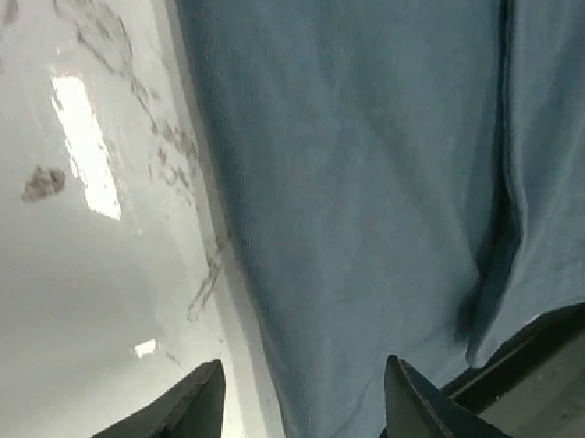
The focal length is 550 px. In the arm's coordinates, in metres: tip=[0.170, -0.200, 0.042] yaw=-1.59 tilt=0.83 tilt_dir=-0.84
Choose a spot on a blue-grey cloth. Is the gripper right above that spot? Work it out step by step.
Blue-grey cloth: at (408, 118)
Where the gripper would land: (231, 330)
Gap right in the image ≈ 0.070 m
Gap up in the image ≈ 0.063 m
Image right, in the arm's axes = (cos(yaw), sin(yaw)) = (cos(-1.59), sin(-1.59)) = (-0.019, -1.000)
Image up, in the arm's axes = (-sin(yaw), cos(yaw)) = (1.000, -0.019)
Move = gap right * image right + gap up * image up = 0.070 * (-0.019, -1.000) + 0.063 * (1.000, -0.019) = (0.062, -0.071) m
Goal = tip + move = (0.170, -0.200) + (0.062, -0.071) = (0.232, -0.271) m
Distance to move = sqrt(0.062^2 + (-0.071)^2) = 0.094 m
Lined up (within 0.02 m)? 0.094 >= 0.02, so no
